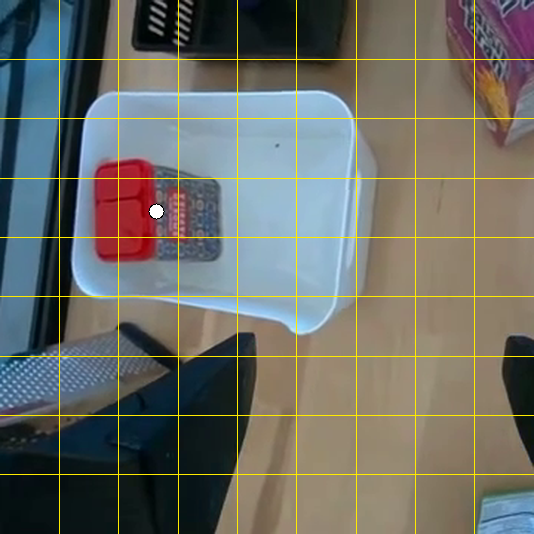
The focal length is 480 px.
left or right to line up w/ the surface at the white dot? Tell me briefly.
Should be left.
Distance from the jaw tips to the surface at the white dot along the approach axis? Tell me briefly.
Roughly 21.3 centimeters.
